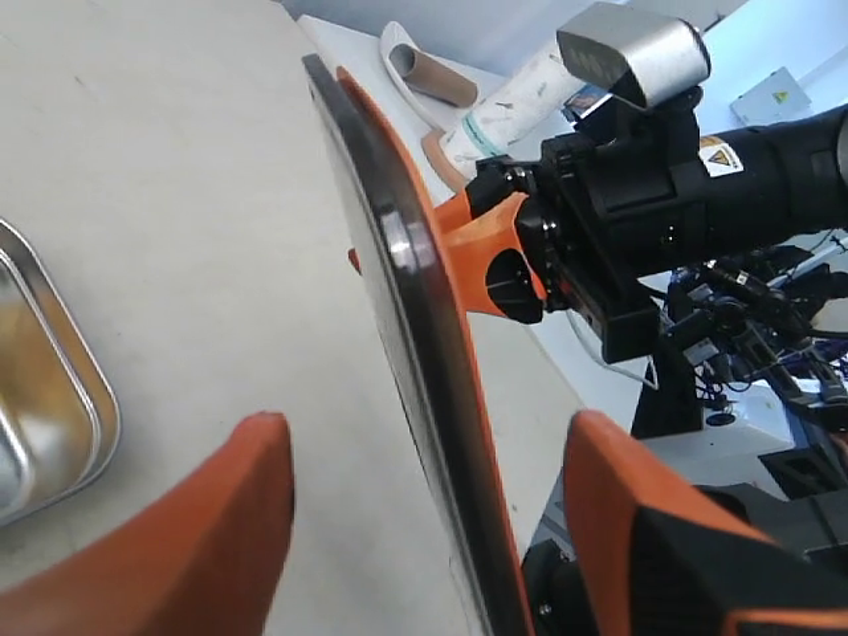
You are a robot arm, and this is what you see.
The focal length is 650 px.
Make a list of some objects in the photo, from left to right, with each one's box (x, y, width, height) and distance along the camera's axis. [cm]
silver metal tray: [0, 220, 121, 306]; 30.6 cm
brown cardboard tube: [390, 44, 88, 63]; 118.8 cm

